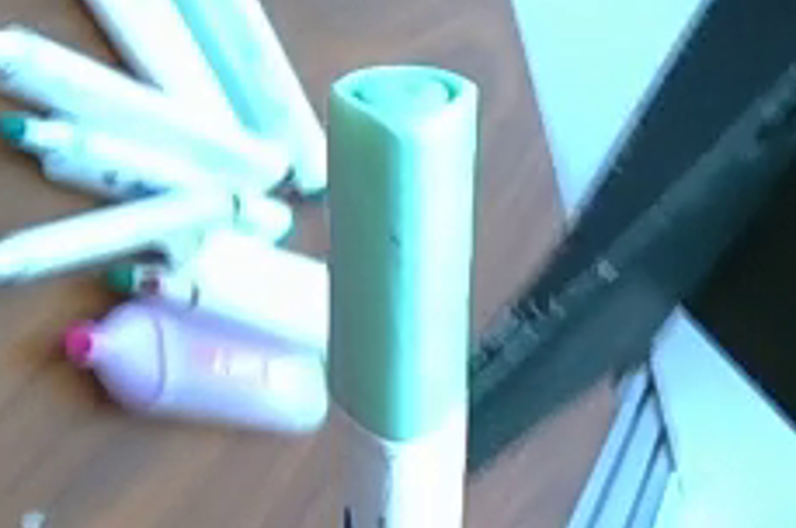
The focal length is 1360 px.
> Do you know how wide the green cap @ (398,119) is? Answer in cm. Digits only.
1.2
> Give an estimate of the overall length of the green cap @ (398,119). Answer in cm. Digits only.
3.2
